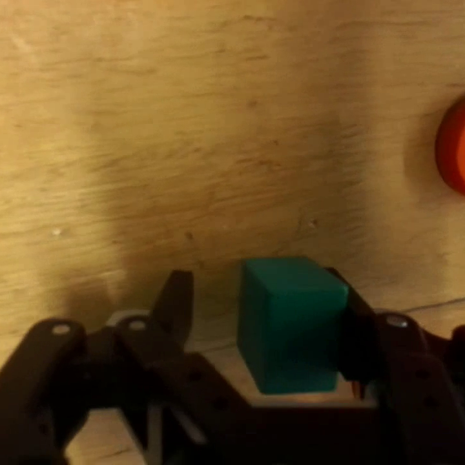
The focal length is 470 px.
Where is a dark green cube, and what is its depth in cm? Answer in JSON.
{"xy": [299, 329], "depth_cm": 13.8}
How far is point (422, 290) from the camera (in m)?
0.173
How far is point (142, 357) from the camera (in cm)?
11.3
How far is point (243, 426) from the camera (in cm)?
7.9
